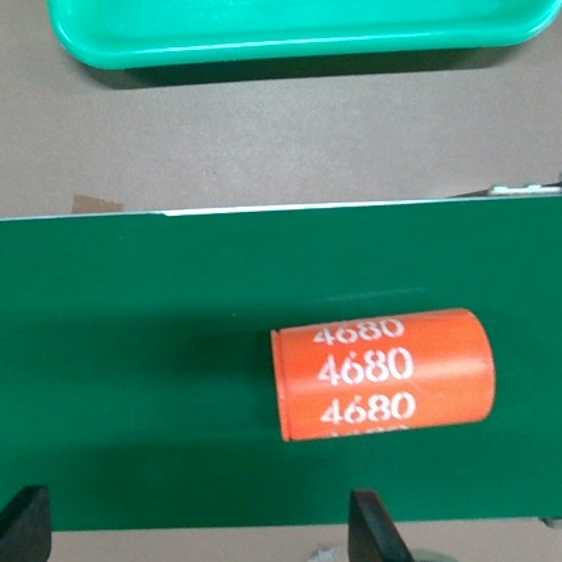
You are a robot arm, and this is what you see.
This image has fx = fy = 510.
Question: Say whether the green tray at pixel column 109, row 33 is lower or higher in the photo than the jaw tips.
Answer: higher

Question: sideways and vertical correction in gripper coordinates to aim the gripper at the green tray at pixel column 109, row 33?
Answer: left 0.056 m, then up 0.197 m

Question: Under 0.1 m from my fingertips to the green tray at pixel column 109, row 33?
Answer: no

